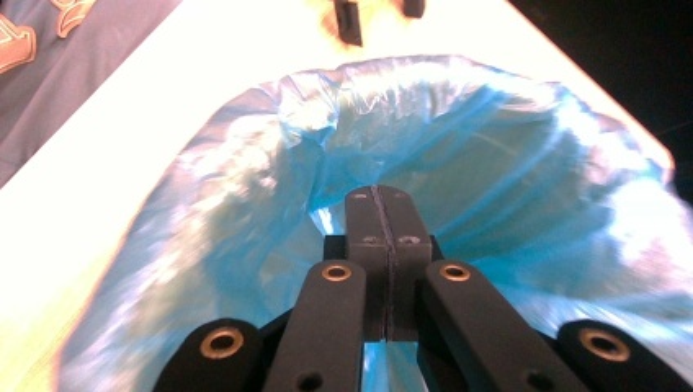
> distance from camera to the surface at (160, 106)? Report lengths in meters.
Roughly 0.274 m.
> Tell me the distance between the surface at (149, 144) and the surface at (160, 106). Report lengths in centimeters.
It comes to 3.2 cm.
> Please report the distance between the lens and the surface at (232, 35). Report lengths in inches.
The depth is 12.0 in.
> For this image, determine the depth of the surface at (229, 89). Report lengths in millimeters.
296 mm from the camera.
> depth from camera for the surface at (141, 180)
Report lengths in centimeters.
It's 26.0 cm away.
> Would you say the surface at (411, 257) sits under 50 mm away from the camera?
no
